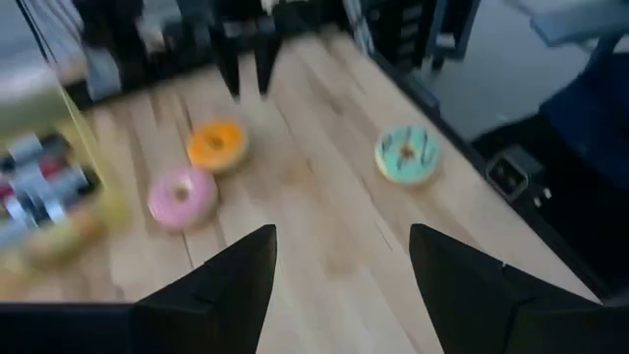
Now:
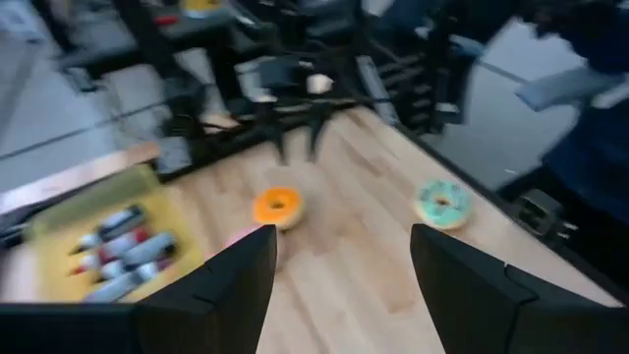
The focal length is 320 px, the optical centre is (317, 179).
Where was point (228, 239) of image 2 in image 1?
[158, 179]
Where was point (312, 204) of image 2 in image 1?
[258, 143]
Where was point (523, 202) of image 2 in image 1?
[500, 160]
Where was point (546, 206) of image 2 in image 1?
[526, 169]
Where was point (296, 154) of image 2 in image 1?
[246, 83]
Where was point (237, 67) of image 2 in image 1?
out of view
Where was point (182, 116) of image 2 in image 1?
[101, 22]
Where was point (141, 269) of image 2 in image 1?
[48, 209]
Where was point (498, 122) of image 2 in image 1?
[499, 61]
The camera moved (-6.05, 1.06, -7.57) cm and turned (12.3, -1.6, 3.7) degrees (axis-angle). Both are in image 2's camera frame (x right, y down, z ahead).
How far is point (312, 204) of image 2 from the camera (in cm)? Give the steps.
In image 1: (258, 143)
Lens distortion: small
Without the rotation = (258, 143) rotated by (-12.3, 1.6, -3.7) degrees = (267, 216)
Disparity in x = 267 - 312 = -45 px
Pixels from centre = 267 - 317 = -50 px
Depth = (focal length * move right - pixels from centre * move ahead) / disparity = (320 * (-6.05) - (-50) * (-7.57)) / (-45) = (-1936 - 378.5) / (-45) = -2314.5 / (-45) = 51.4 cm
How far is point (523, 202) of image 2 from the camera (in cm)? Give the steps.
In image 1: (500, 160)
Lens distortion: small
Without the rotation = (500, 160) rotated by (-12.3, 1.6, -3.7) degrees = (514, 217)
Disparity in y = 217 - 202 = 15 px
Pixels from centre = 217 - 179 = 38 px
Depth = (focal length * move down - pixels from centre * move ahead) / disparity = (320 * 1.06 - 38 * (-7.57)) / 15 = (339.2 - (-287.66)) / 15 = 626.86 / 15 = 41.8 cm
